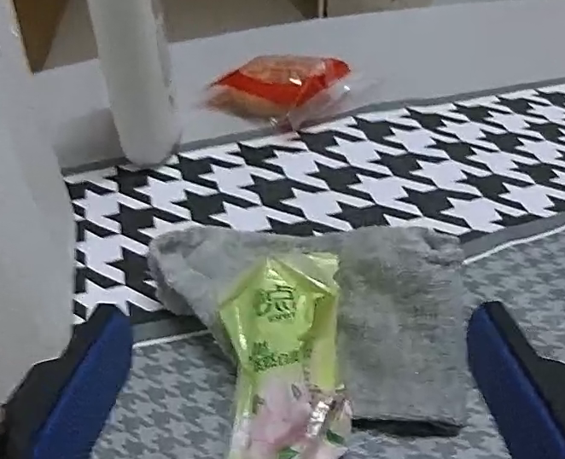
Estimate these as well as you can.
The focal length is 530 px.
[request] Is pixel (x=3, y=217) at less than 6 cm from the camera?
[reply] no
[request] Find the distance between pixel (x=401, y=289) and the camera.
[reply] roughly 18.6 cm
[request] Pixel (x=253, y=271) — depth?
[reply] roughly 16.8 cm
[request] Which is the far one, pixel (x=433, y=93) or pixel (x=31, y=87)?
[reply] pixel (x=433, y=93)
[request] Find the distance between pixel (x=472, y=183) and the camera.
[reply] roughly 26.6 cm
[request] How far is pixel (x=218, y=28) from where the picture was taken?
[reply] roughly 230.8 cm
